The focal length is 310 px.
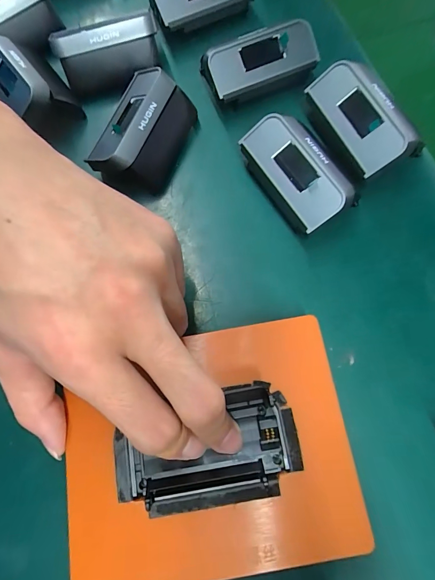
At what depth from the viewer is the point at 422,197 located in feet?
0.653

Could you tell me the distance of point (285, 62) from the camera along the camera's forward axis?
0.684 feet

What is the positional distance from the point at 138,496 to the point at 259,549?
0.200 feet

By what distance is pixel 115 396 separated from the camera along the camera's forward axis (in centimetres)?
11.2

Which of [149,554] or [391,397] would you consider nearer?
[149,554]

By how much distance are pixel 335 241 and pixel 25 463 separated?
0.712 feet

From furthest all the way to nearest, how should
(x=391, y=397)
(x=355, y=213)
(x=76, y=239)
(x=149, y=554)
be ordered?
1. (x=355, y=213)
2. (x=391, y=397)
3. (x=149, y=554)
4. (x=76, y=239)

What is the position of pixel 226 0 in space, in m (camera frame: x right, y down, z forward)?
(0.007, -0.213, 0.227)

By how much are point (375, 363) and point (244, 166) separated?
0.491 ft

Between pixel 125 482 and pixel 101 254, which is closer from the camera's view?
pixel 101 254

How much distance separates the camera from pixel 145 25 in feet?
0.699

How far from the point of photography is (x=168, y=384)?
0.115 m

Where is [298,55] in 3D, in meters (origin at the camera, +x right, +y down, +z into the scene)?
(0.054, -0.156, 0.207)

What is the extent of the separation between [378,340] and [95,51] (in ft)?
0.870

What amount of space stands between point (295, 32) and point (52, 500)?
31.3 cm

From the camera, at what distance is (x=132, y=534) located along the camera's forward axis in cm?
14.9

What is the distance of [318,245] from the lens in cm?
19.7

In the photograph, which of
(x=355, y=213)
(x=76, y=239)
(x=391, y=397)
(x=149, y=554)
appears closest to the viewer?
(x=76, y=239)

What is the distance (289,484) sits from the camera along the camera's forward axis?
0.484 ft

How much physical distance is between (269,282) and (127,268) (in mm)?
97

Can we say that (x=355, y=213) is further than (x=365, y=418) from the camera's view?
Yes

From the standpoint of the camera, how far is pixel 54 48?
0.213 meters

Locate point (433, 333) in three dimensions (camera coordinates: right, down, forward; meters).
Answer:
(0.122, 0.025, 0.176)
